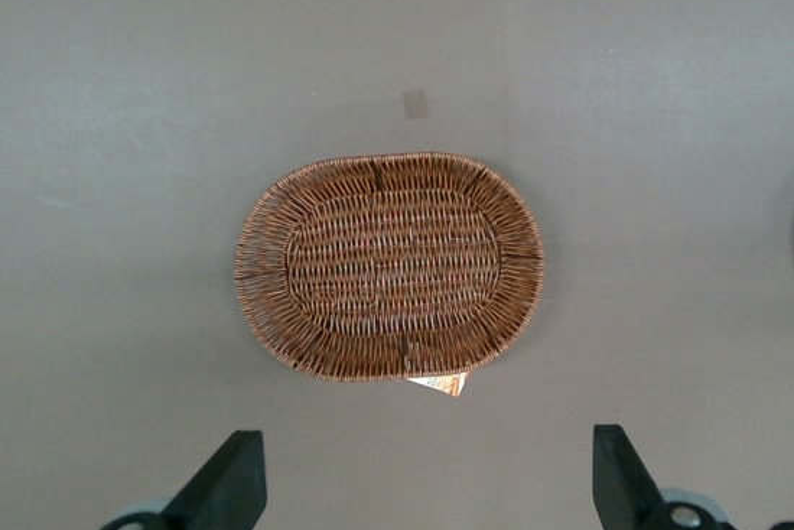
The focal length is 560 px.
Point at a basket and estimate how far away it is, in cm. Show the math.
Position in the image: (386, 266)
Endpoints: (235, 278), (542, 256)
Span in pixels = √((542 - 235)² + (278 - 256)²) = 308 px
Physical span ≈ 30.2 cm
Distance from the camera = focal length · physical span / span in pixels = 560 · 30.2 / 308 = 54.9 cm
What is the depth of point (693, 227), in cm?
58.9
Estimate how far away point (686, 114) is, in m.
0.574
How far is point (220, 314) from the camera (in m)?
0.586
